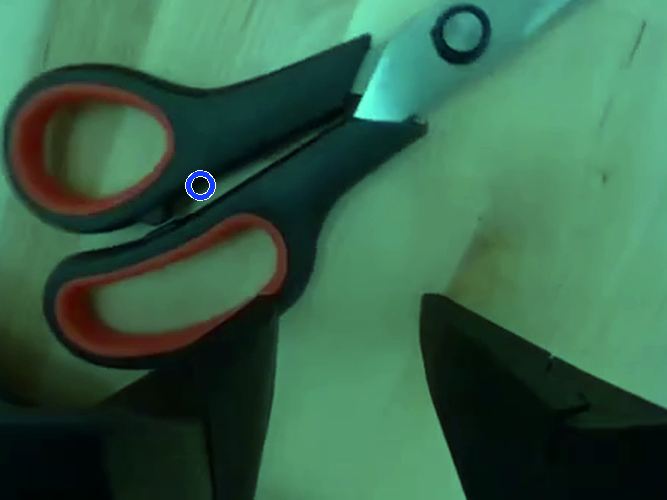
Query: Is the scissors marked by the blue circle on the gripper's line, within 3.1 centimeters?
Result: no
